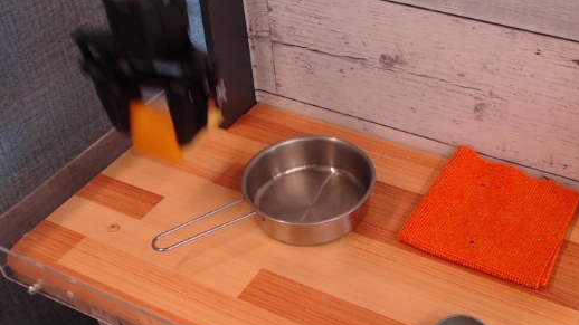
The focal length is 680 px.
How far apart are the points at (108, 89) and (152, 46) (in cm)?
5.3
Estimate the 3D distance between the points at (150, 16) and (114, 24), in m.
0.024
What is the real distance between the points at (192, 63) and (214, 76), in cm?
1.5
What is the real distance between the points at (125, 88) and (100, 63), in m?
0.028
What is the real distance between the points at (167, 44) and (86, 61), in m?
0.062
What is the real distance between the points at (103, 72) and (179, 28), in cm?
5.6
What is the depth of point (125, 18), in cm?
39.8
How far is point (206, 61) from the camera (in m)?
0.413
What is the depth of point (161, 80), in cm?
43.2
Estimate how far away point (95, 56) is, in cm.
43.6
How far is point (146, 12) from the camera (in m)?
0.394
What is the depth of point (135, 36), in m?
0.405
